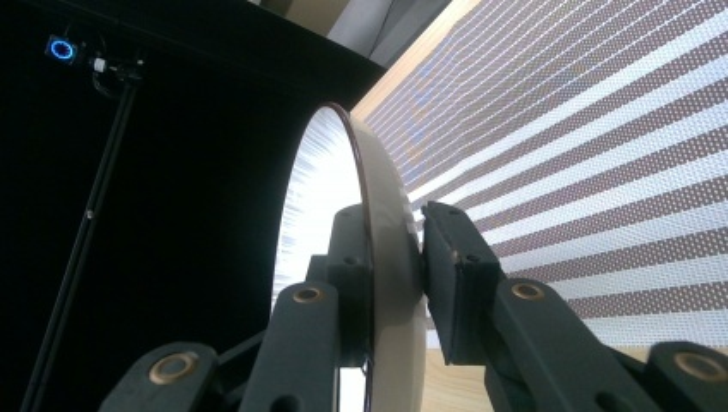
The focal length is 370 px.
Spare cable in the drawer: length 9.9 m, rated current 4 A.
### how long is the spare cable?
9.9 m

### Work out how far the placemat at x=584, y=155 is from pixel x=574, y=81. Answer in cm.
5.4 cm

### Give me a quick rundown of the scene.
A dark gripper is holding a pale round dish with a brown rim, tipped up on its edge. To the right is a woven mat with brown and white stripes on a light wood surface. The left side is mostly black backdrop, with a pole and a device with a lit blue ring.

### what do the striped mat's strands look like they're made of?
Woven plastic or vinyl

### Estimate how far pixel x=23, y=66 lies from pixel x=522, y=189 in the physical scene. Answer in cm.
154.2 cm

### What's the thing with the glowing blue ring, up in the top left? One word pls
Camera

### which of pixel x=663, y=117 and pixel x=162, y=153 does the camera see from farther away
pixel x=162, y=153

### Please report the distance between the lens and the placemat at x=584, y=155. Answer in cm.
22.7 cm

